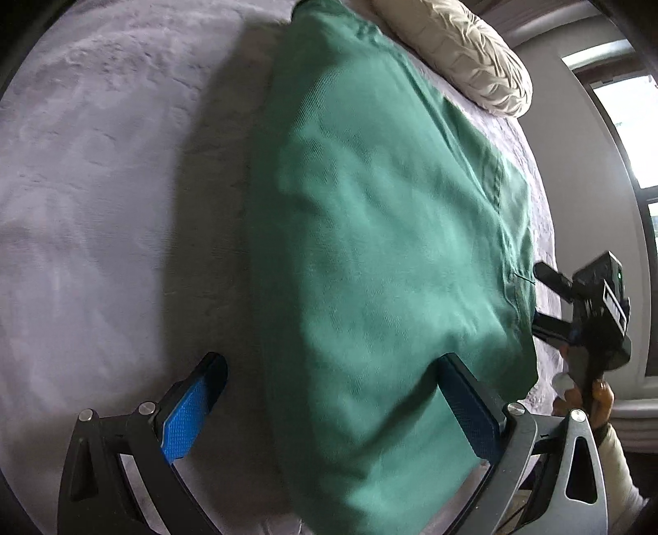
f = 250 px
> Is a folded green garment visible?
yes
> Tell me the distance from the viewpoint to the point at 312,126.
4 inches
